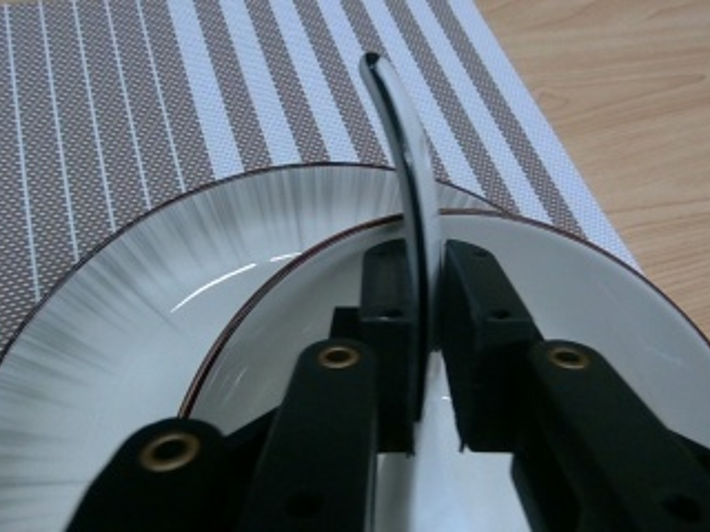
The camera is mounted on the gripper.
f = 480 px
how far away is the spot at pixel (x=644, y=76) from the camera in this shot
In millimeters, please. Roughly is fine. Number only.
243
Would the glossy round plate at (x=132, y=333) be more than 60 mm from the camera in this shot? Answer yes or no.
yes
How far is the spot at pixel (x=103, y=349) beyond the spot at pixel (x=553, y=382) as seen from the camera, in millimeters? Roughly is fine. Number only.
74
